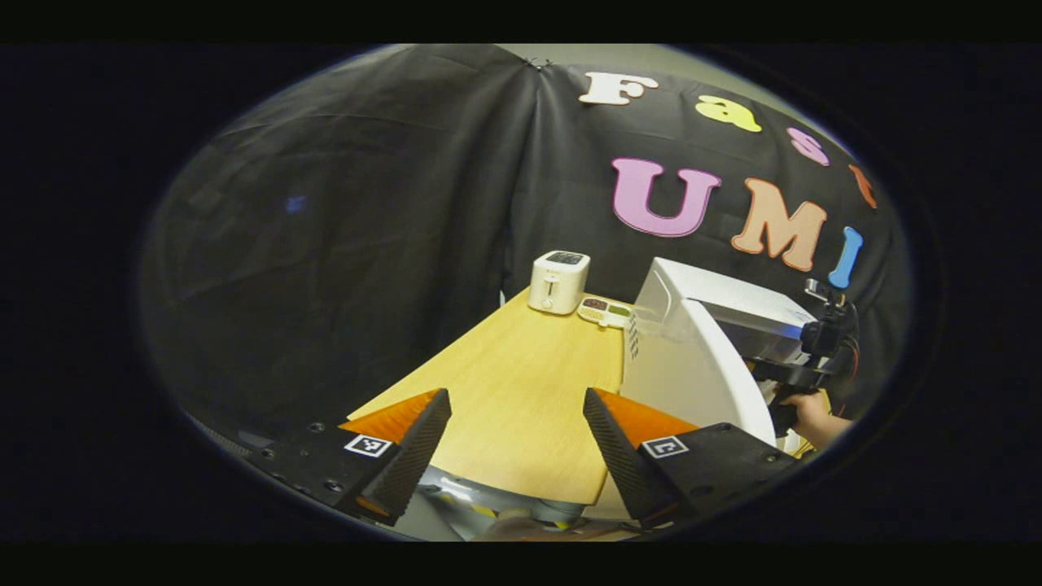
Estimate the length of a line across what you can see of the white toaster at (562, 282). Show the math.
Real size ≈ 13.3 cm
Edges: (532, 276), (583, 287)
Apparent size = √((583 - 532)² + (287 - 276)²) = 52 px
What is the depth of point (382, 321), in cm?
54.7
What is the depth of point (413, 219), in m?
0.522
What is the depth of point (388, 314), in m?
0.557
